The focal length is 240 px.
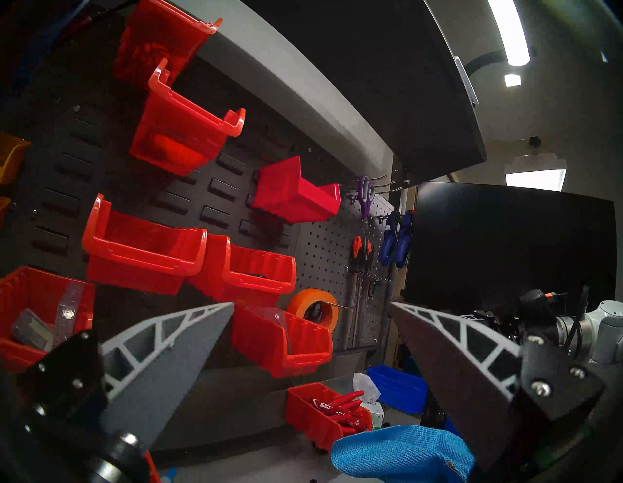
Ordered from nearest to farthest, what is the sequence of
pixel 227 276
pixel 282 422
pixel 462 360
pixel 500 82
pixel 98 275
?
pixel 462 360 → pixel 98 275 → pixel 227 276 → pixel 282 422 → pixel 500 82

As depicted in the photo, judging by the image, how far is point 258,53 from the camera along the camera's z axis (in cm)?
56.6

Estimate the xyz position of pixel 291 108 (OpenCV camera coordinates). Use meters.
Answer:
(-0.056, -0.389, 0.657)

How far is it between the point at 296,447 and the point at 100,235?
0.59 m

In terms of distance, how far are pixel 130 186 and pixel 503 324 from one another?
605 mm

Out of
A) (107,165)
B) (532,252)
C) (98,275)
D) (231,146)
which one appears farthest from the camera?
(532,252)

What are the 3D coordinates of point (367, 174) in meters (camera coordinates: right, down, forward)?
(0.228, -0.273, 0.942)

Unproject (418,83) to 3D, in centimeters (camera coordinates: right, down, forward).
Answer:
(26.3, -38.9, 52.3)

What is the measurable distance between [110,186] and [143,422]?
1.136 ft

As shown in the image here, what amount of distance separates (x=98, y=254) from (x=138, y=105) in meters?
0.27

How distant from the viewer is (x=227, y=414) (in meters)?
0.38

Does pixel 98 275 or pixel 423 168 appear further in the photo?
pixel 423 168

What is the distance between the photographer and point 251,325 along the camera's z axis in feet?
1.21

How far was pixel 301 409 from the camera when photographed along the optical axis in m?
0.44

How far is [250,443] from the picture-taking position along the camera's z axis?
0.47 metres

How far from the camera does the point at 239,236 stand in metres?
0.43

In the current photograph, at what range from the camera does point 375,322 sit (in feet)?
2.57

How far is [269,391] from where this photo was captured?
459mm

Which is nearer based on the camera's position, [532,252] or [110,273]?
[110,273]

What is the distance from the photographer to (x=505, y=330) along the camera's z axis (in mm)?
323

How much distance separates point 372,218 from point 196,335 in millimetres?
738

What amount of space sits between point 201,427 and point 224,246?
333 mm

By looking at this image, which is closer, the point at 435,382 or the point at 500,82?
the point at 435,382
